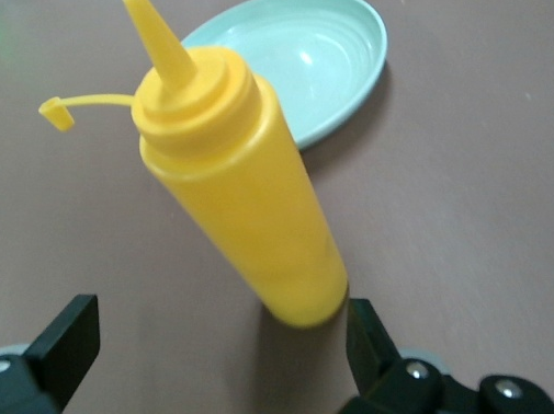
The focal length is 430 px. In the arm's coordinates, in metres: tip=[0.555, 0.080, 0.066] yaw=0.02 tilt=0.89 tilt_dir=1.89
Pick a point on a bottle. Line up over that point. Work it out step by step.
Bottle: at (236, 192)
Spot straight below the gripper: (280, 354)
Offset right in the image ≈ 0.025 m (as if seen from straight overhead; perspective puts the point's pixel left of the landing spot)
Offset up in the image ≈ 0.012 m
Image right, in the arm's axes = (cos(yaw), sin(yaw)) = (cos(0.02), sin(0.02)) = (1.000, 0.020)
Image up, in the arm's axes = (-sin(yaw), cos(yaw)) = (-0.020, 1.000)
Move = offset right × image right + offset up × image up = 0.025 × (1.000, 0.020) + 0.012 × (-0.020, 1.000) = (0.025, 0.013) m
New position = tip + move = (0.555, 0.080) + (0.025, 0.013) = (0.580, 0.093) m
Distance to move = √(0.025² + 0.013²) = 0.028 m
Lined up before the move (within 0.02 m)? 0.028 ≥ 0.02, so no
